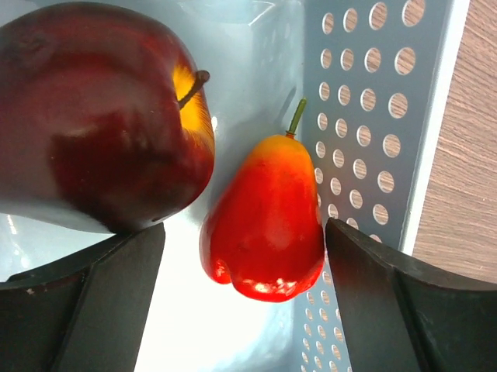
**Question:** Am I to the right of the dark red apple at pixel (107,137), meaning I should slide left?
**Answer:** yes

